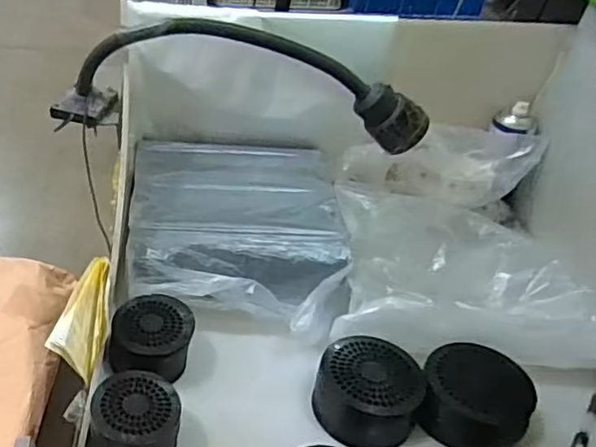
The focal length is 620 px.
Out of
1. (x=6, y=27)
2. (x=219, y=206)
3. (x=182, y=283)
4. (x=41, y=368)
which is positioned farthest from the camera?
(x=6, y=27)

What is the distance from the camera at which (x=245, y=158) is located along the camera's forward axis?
1008mm

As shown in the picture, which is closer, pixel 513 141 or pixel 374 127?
pixel 374 127

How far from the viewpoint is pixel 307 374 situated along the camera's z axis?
32.19 inches

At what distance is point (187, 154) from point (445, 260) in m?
0.41

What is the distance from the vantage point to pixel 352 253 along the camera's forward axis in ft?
2.89

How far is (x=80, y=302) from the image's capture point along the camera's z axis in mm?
711

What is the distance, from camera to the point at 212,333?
85.1 cm

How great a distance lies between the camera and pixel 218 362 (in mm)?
822

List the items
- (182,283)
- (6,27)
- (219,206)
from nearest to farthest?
(182,283) → (219,206) → (6,27)

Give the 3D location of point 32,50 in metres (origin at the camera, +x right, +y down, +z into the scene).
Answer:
(-1.094, -0.719, 2.431)

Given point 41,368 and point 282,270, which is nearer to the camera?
point 282,270

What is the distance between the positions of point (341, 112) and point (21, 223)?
3.369 ft

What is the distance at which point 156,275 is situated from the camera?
0.80 m

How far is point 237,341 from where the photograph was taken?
846 millimetres

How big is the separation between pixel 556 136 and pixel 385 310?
16.73 inches

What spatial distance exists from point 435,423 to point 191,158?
509 mm

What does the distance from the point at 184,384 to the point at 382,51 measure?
59.9 cm

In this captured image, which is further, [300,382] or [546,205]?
[546,205]

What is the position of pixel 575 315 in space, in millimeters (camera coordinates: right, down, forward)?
(340, 121, 890)

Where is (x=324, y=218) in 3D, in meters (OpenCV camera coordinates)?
(0.030, -0.006, 0.927)

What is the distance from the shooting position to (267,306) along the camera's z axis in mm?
841

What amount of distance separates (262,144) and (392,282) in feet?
1.02
